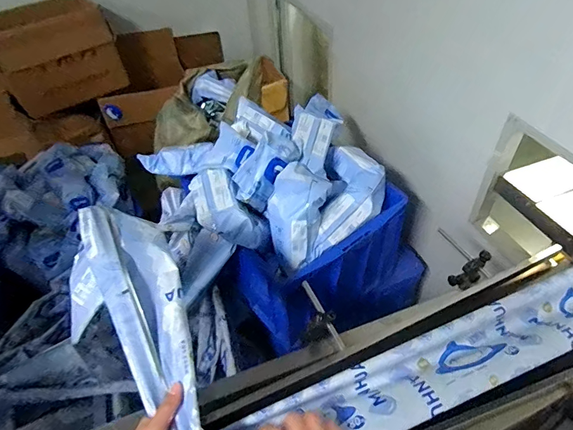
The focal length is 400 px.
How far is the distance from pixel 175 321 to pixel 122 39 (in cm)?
207.4

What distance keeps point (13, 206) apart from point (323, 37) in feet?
6.340

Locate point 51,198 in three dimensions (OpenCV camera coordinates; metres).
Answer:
(-0.873, -0.063, 1.572)

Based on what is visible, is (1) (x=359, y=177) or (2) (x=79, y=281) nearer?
(2) (x=79, y=281)

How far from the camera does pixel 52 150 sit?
1.741 meters

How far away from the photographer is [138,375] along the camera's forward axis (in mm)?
527

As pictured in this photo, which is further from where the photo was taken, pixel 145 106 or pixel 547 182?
pixel 145 106

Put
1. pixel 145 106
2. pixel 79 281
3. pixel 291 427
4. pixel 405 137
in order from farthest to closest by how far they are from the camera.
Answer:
pixel 145 106, pixel 405 137, pixel 79 281, pixel 291 427

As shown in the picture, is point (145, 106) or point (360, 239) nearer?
point (360, 239)

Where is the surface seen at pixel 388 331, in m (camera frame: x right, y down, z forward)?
(0.180, 0.205, 0.696)

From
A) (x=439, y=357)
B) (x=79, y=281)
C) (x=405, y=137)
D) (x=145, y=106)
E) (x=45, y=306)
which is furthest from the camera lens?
(x=145, y=106)

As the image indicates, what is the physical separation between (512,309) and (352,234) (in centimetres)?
45.9

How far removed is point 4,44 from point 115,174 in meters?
0.879

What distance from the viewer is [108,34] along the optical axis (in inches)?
81.44

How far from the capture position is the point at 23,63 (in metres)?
1.985

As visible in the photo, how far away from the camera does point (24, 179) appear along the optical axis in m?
1.666

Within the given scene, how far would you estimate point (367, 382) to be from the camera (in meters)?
0.573

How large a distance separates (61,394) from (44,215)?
70.1 cm

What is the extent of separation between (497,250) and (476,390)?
0.738 meters

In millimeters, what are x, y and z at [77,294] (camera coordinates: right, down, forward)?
(-395, 152, 798)

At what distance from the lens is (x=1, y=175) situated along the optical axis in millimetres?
1723

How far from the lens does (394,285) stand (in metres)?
1.331

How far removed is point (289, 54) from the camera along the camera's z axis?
256.2cm
